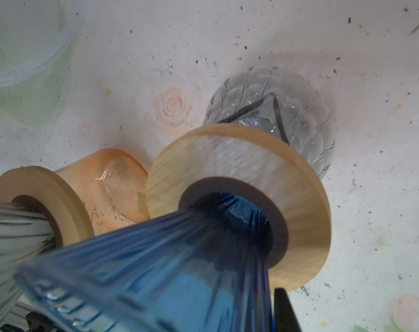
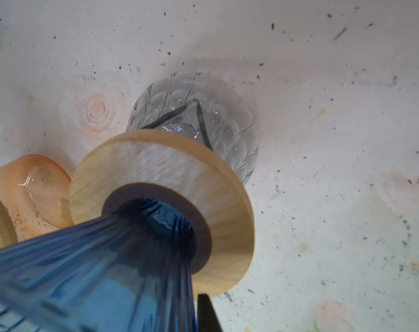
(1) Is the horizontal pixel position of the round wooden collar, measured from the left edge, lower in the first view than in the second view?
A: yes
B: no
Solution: B
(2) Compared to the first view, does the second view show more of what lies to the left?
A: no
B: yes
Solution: A
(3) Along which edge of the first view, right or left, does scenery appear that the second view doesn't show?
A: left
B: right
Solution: A
